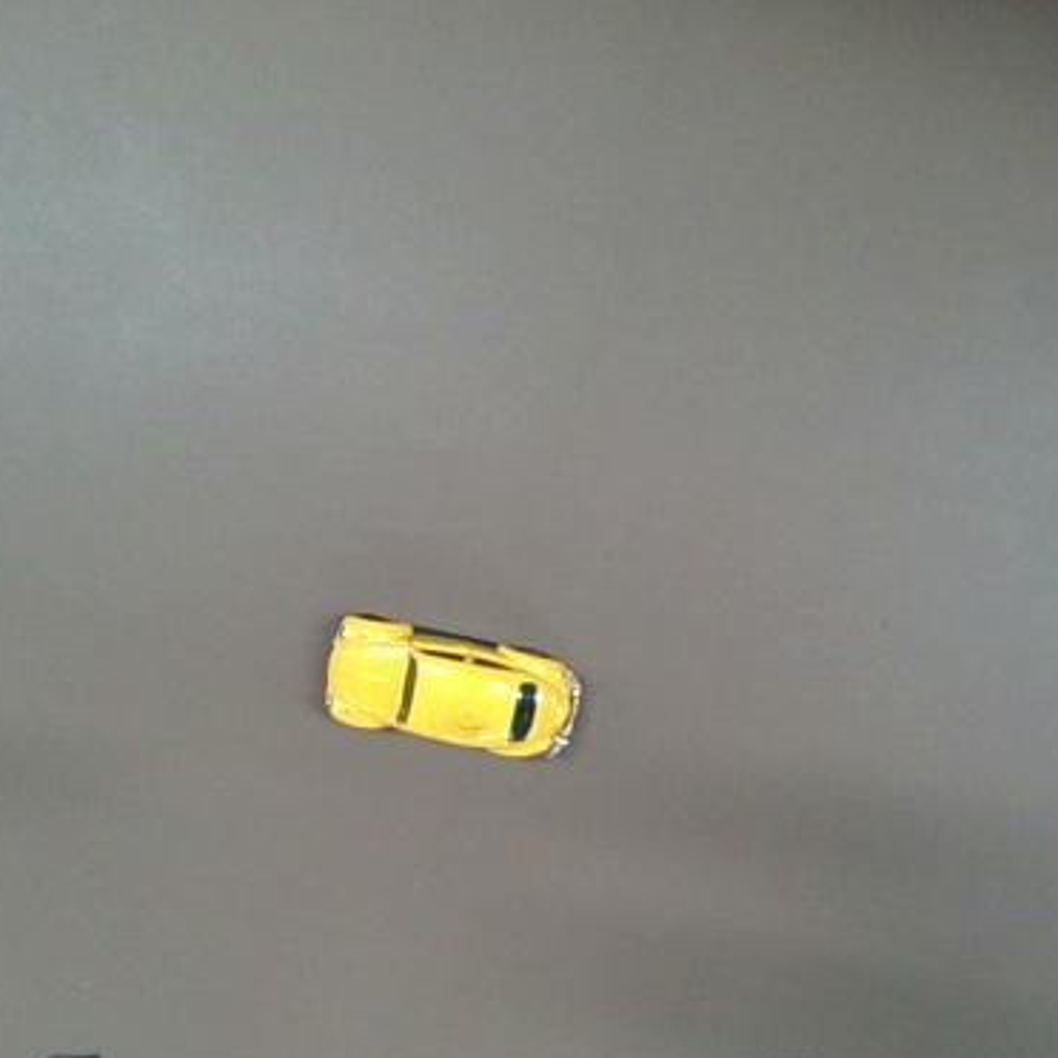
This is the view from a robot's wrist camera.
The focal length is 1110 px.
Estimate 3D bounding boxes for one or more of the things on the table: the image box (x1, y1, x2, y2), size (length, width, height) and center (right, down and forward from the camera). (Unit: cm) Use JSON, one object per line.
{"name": "yellow toy car", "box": [325, 616, 582, 759], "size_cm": [10.6, 4.5, 3.6], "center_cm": [-3.2, 6.8, 47.1]}

